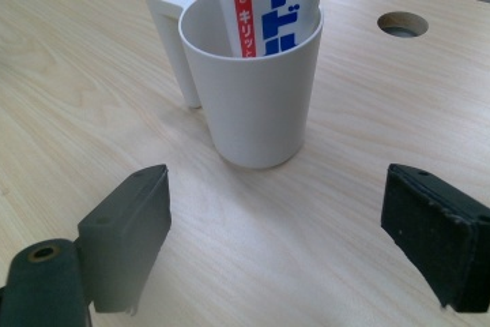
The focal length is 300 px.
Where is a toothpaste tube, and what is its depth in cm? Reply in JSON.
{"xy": [268, 23], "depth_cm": 14.0}
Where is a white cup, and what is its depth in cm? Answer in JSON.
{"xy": [253, 90], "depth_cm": 14.7}
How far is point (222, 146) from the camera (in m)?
0.203
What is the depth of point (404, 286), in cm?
16.4
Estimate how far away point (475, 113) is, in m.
0.230
